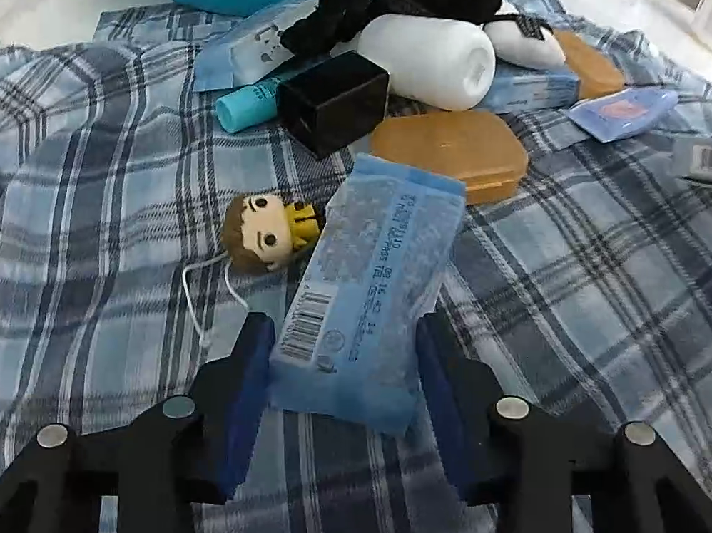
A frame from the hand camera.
(1) Sorting by position in the frame with the highest in the image listed first, which of the blue tissue pack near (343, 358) or the white bottle near (438, 63) comes first?
Solution: The white bottle.
(2) Reading the picture downward from its upper edge, which comes last, the blue tissue pack or the white bottle near (438, 63)?
Solution: The blue tissue pack.
(3) In a depth map coloured red for near and blue for far, would the blue tissue pack be redder than the white bottle near (438, 63)?
Solution: Yes.
(4) Does `assert z(the white bottle near (438, 63)) >= z(the blue tissue pack)` pass, with z the distance along the camera's optical axis?
Solution: Yes.
